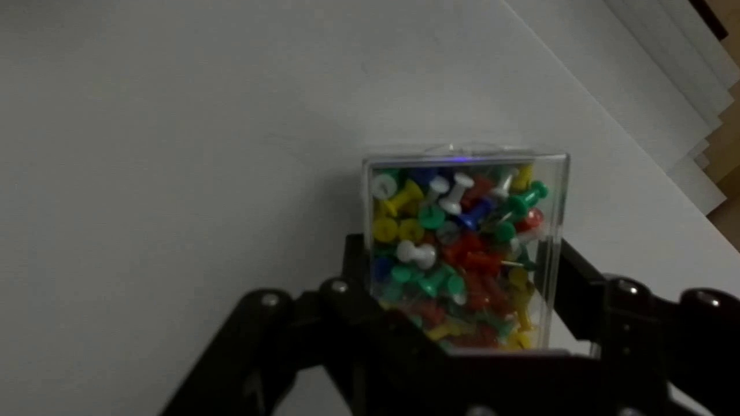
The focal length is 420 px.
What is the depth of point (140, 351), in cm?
19.5
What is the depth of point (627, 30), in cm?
28.2
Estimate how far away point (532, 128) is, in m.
0.164
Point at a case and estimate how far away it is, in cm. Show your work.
Pixel: (466, 201)
Opposite edges: (365, 240), (558, 256)
Span in pixels = sqrt((558 - 365)**2 + (256 - 240)**2) = 194 px
True span ~ 6.9 cm
Depth = focal length * true span / span in pixels = 420 * 6.9 / 194 = 14.9 cm
